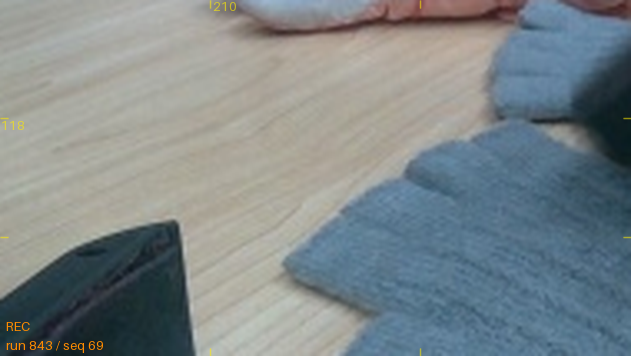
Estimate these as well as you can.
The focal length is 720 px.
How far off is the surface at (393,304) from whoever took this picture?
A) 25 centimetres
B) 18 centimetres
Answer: B) 18 centimetres
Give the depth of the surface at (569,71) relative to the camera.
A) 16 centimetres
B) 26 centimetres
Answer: B) 26 centimetres
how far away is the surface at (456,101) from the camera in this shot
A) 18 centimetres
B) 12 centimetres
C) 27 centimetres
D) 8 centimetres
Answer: C) 27 centimetres
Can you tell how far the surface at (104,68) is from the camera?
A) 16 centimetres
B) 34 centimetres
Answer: B) 34 centimetres
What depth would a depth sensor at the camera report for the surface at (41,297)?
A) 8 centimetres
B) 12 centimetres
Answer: A) 8 centimetres
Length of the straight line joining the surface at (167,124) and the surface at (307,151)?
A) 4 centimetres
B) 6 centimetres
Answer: B) 6 centimetres
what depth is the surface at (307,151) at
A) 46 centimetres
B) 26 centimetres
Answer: B) 26 centimetres
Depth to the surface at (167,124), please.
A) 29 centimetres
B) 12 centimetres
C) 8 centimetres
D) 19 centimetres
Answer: A) 29 centimetres
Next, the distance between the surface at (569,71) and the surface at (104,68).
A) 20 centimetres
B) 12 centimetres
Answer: A) 20 centimetres
